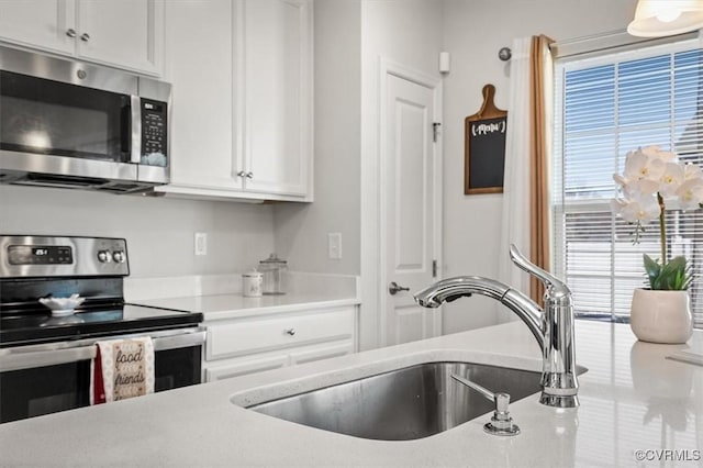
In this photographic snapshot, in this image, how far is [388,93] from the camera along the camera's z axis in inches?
133

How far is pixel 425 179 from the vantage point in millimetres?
3652

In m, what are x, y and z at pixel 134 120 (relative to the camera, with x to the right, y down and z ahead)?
(-0.86, -0.45, 2.49)

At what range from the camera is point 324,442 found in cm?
85

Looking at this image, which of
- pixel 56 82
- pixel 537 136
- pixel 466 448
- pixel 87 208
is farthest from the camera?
pixel 537 136

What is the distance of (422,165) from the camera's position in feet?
11.9

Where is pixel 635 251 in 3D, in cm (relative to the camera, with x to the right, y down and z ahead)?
(141, 8, 312)

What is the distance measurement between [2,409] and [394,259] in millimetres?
2034

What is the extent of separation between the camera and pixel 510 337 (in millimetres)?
1808

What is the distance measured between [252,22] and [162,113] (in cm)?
78

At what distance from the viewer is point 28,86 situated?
7.26 ft

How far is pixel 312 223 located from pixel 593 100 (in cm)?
162

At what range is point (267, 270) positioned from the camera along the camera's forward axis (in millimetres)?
3324

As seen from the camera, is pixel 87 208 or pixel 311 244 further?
pixel 311 244

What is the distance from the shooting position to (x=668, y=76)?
3068mm

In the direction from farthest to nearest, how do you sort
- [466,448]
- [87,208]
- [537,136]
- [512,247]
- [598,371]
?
1. [537,136]
2. [87,208]
3. [598,371]
4. [512,247]
5. [466,448]

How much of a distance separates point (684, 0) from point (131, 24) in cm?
201

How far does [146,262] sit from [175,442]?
2264 millimetres

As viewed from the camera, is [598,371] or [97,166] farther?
[97,166]

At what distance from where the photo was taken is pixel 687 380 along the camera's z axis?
1308mm

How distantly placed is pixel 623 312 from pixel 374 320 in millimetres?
1260

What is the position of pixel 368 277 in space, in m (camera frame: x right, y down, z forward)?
(0.09, 0.22, 3.23)

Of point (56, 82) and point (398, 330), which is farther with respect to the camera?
point (398, 330)
